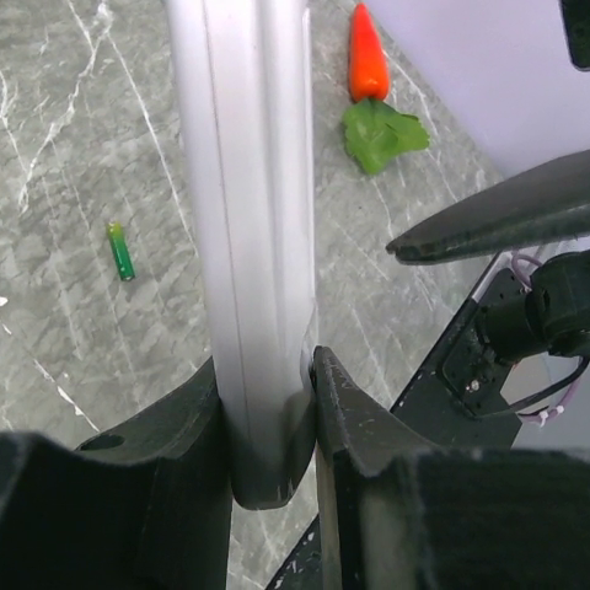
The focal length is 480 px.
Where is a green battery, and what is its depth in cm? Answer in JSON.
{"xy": [121, 252], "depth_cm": 34.3}
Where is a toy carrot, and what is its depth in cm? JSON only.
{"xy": [369, 74], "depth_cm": 53.1}
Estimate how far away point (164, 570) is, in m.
0.07
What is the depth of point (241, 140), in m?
0.07
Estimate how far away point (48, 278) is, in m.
0.32
